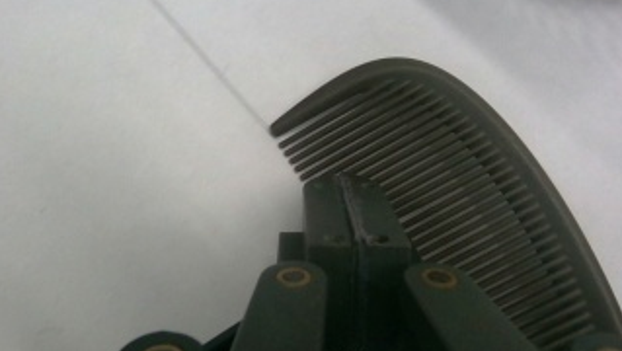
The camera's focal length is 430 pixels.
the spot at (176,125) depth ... 11.8 centimetres
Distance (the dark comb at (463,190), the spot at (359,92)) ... 3.3 centimetres
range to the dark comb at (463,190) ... 9.7 centimetres
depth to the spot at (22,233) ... 10.9 centimetres
